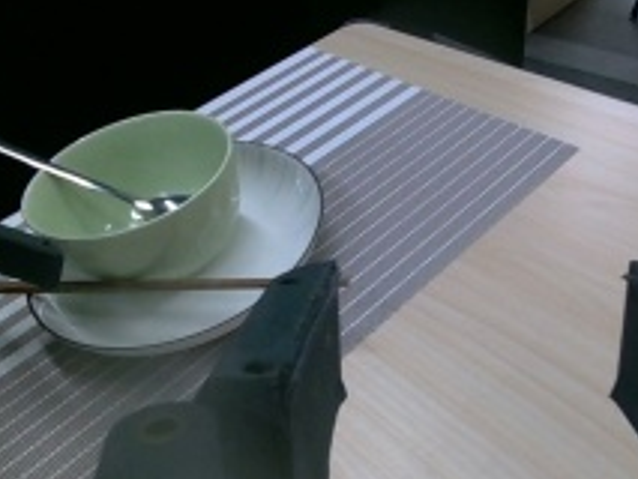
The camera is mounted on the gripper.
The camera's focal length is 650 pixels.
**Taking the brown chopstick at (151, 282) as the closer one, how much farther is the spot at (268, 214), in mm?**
64 mm

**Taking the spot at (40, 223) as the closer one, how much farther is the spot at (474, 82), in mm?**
133 mm

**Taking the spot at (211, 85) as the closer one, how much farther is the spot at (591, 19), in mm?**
296 mm

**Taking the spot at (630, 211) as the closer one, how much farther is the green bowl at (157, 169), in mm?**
65 mm

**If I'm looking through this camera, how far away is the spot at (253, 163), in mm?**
466 mm

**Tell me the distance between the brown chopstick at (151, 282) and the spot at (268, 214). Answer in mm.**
96 mm

